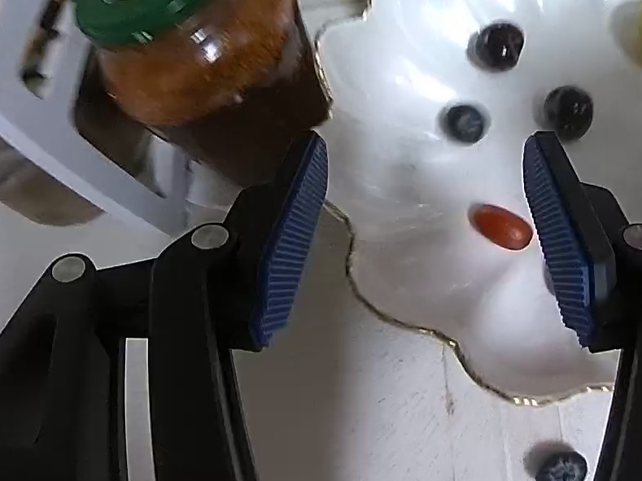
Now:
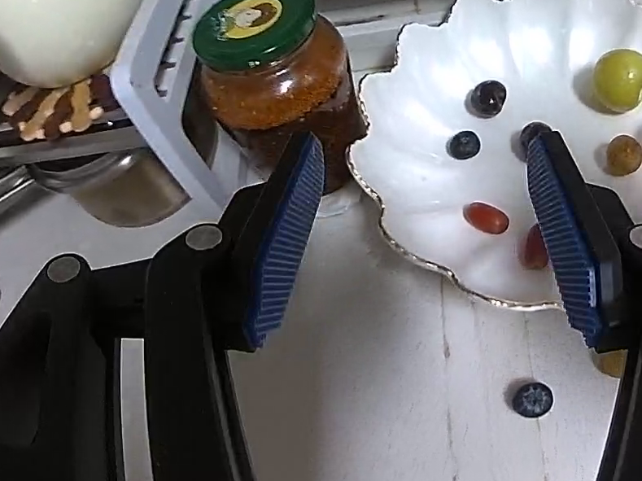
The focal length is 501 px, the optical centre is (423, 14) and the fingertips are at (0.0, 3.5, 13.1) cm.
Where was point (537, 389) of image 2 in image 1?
[567, 462]
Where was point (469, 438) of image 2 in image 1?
out of view
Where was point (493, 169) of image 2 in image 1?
[508, 153]
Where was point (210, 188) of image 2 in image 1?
[127, 201]
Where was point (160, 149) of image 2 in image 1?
[38, 160]
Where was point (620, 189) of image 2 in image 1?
out of view
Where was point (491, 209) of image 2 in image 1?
[506, 214]
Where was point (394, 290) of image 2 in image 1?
[378, 324]
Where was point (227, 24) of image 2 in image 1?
out of view
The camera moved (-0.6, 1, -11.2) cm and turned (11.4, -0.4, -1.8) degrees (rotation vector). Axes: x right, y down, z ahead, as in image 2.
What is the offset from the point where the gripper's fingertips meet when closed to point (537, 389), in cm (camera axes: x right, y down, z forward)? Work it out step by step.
In image 1: (567, 462)
Lens distortion: too large to triangulate
Estimated depth ≈ 21.1 cm
Right of the camera ≈ 6.2 cm
Down from the camera ≈ 20.4 cm
From the fingertips = (right, down, depth) − fingertips = (6.2, 20.4, 21.1) − (0.0, 3.5, 13.1) = (6.2, 16.9, 8.0) cm
Is that point where the fingertips would close? no
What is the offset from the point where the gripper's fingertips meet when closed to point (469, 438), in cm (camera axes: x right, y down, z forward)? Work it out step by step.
In image 1: out of view, so can't triangulate
Estimated depth ≈ 20.2 cm
Right of the camera ≈ 2.5 cm
Down from the camera ≈ 23.4 cm
From the fingertips = (right, down, depth) − fingertips = (2.5, 23.4, 20.2) − (0.0, 3.5, 13.1) = (2.5, 19.9, 7.1) cm
Is that point where the fingertips would close? no
